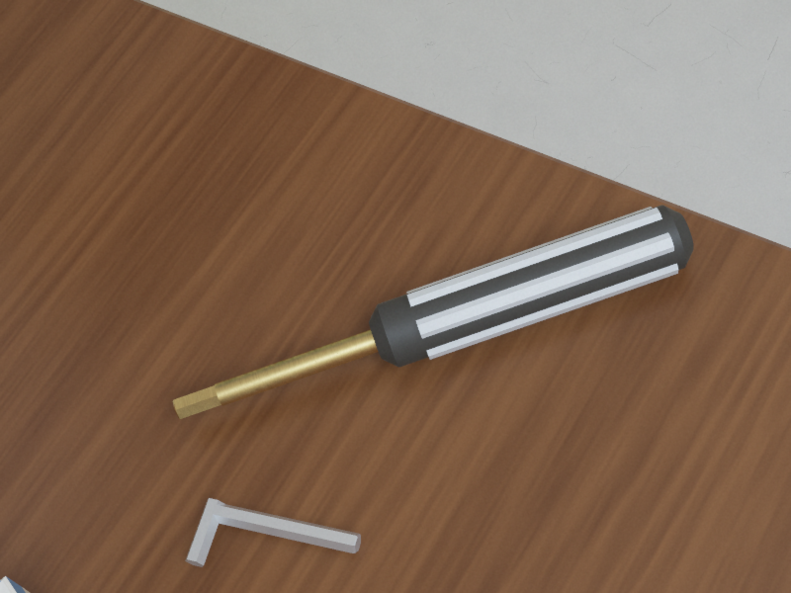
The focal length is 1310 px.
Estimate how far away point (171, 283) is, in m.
0.315
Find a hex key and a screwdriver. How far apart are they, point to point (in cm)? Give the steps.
Hex key: at (264, 526), depth ≈ 27.5 cm
Screwdriver: at (487, 300), depth ≈ 27.8 cm
Offset across the image ≈ 6.7 cm
Depth offset = 27.8 - 27.5 = 0.3 cm
Straight-line distance = √(offset across the image² + depth offset²) = √(6.7² + 0.3²) = 6.7 cm
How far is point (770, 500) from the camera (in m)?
0.260
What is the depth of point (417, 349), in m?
0.281
